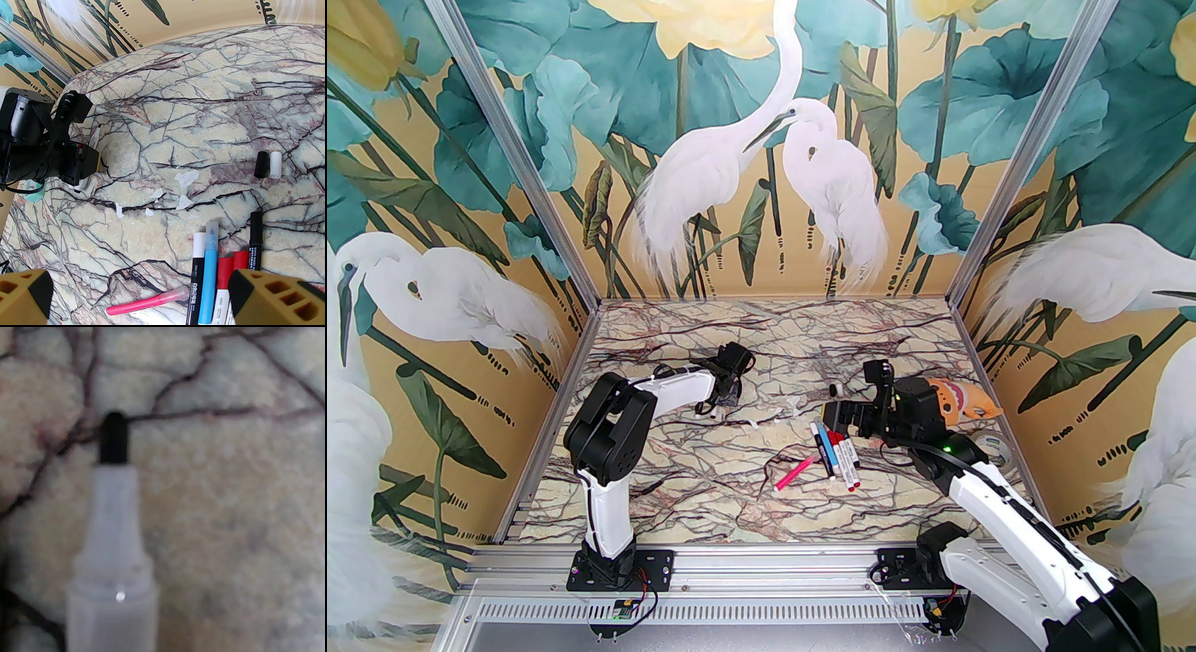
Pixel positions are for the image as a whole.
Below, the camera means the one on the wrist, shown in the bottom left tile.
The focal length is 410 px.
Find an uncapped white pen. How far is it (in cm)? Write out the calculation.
Pixel: (113, 582)
Edge pixels: (65, 614), (157, 614)
Apparent span = 157 − 65 = 92 px
Real span ≈ 1.4 cm
Depth = focal length × real span / apparent span = 410 × 1.4 / 92 = 6.2 cm
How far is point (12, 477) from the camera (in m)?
0.10
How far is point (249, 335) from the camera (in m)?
0.09
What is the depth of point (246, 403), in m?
0.09
